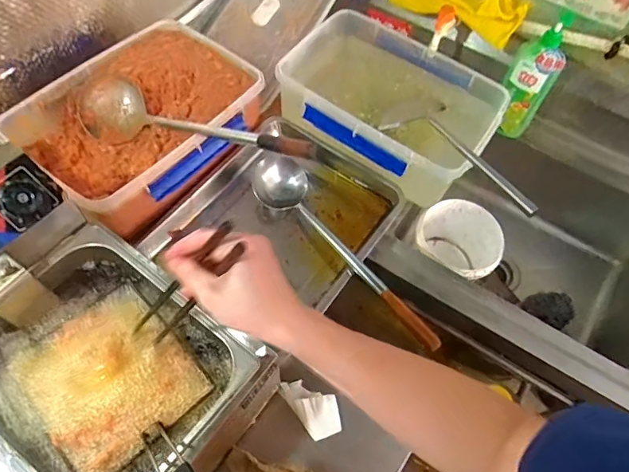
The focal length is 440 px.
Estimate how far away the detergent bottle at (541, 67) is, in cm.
91.1
